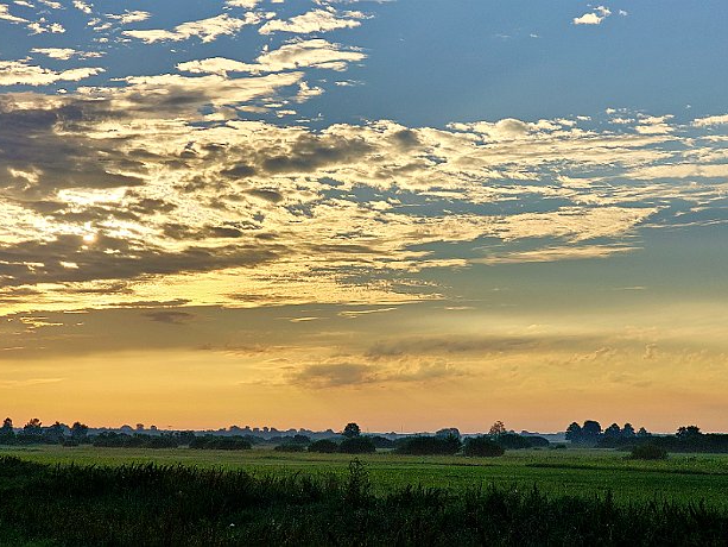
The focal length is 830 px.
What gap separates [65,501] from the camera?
30.6 metres

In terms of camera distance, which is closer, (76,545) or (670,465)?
(76,545)

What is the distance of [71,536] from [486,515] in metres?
11.2

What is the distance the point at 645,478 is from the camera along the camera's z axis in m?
57.0

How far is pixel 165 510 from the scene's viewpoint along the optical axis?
26420mm

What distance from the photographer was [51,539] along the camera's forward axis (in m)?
21.2

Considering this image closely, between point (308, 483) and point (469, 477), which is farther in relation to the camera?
point (469, 477)

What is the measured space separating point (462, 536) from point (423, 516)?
2.40m

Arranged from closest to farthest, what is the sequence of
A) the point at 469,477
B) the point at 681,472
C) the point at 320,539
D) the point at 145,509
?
the point at 320,539 < the point at 145,509 < the point at 469,477 < the point at 681,472

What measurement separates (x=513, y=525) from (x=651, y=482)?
1340 inches

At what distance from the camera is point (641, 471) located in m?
68.5

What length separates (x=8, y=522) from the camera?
2551cm

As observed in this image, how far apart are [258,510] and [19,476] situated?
69.5 ft

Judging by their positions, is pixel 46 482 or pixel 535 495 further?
pixel 46 482

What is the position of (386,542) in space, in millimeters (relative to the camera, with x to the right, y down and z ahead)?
(522, 6228, 19220)

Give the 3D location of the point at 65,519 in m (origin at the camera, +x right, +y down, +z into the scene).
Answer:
(-8.70, 7.16, 24.20)

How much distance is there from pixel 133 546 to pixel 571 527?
35.9 feet

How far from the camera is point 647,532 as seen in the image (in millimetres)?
20111

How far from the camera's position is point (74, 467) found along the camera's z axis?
37589 millimetres

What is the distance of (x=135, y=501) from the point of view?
98.7 feet

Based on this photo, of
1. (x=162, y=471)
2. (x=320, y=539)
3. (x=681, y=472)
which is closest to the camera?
(x=320, y=539)

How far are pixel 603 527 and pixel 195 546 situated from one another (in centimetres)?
1014

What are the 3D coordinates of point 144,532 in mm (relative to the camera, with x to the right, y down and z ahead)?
(-5340, 6282, 20160)
